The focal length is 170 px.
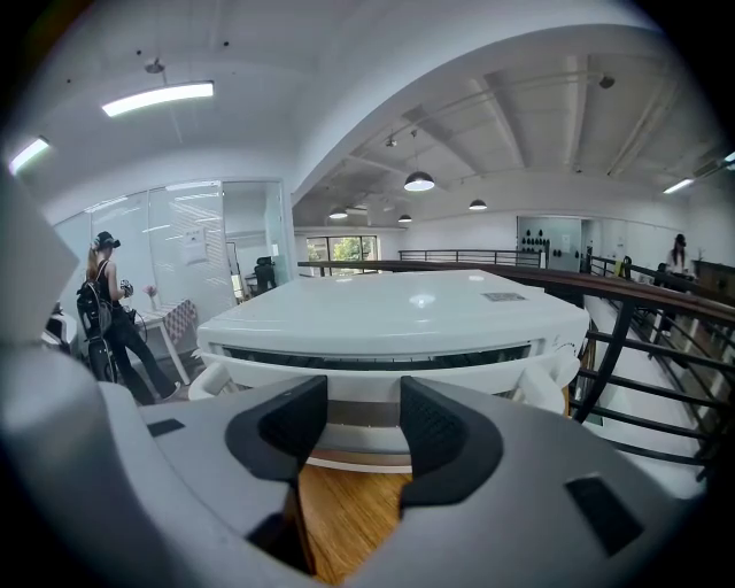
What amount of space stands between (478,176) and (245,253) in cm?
636.2

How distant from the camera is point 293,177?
100.58 inches

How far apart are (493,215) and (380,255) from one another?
4.046m

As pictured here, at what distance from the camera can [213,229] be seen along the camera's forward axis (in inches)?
79.38

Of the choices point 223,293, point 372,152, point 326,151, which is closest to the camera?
point 326,151

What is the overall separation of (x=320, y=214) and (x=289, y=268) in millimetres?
3043

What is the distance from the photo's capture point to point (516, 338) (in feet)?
0.376

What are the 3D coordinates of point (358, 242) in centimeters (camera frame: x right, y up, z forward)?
(-29.2, 172.1, 592.1)

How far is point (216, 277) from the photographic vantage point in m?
2.167

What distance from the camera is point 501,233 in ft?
14.910

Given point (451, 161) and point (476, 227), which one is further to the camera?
point (476, 227)

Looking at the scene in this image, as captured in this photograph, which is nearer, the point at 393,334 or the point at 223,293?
the point at 393,334

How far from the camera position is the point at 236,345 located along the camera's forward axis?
142 mm

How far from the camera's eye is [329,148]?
1590mm

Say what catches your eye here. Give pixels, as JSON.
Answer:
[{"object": "handle", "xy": [362, 442]}, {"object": "person", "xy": [123, 335]}]

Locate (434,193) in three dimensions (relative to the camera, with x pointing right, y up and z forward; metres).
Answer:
(2.223, 3.261, 5.083)

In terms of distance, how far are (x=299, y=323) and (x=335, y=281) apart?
169 mm

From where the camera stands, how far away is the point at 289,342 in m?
0.133
